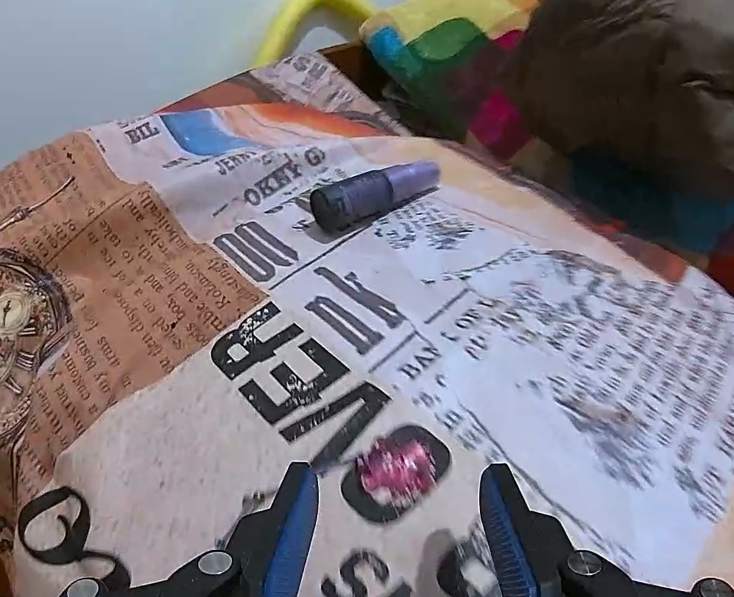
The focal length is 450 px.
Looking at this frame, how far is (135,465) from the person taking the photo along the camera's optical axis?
161 millimetres

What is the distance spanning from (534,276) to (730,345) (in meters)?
0.113

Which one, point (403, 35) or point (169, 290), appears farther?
point (403, 35)

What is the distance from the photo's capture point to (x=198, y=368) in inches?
7.72

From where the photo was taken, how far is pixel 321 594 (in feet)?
0.405

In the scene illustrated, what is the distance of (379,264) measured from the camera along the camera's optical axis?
9.30 inches

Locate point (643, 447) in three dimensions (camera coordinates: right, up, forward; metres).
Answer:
(0.109, -0.055, 0.147)

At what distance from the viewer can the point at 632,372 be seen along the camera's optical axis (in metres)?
0.172

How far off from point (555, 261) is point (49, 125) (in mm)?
1080

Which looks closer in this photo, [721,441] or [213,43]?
[721,441]

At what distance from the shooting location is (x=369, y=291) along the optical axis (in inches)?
8.73

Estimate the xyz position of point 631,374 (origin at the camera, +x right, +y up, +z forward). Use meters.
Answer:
(0.115, -0.030, 0.171)

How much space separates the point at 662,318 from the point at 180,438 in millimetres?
232

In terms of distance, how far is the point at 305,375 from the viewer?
0.189 m

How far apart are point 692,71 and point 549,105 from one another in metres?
0.112

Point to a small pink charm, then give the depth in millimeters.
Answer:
(398, 473), 152 millimeters

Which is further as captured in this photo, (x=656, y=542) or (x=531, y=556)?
(x=656, y=542)

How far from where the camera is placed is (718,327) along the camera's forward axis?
185 mm

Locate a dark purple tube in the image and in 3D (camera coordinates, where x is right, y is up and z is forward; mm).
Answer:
(372, 195), at (3, 59, 256)
